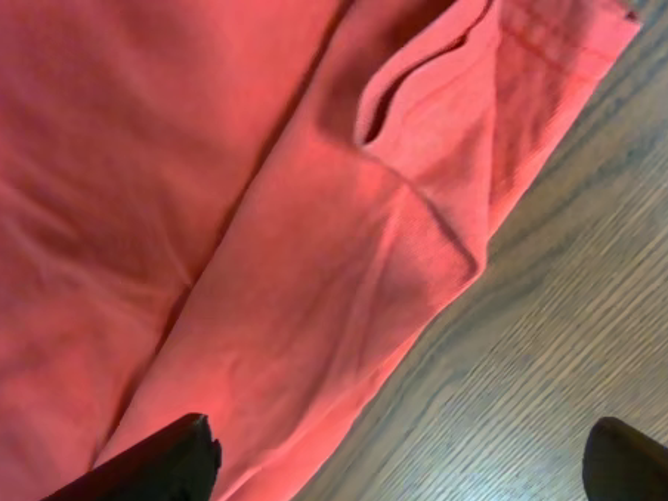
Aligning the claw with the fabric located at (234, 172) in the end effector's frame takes 0.057 metres to the left and 0.032 metres up.
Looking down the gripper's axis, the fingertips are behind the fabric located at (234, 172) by 0.089 metres.
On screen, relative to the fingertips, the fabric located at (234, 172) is higher.
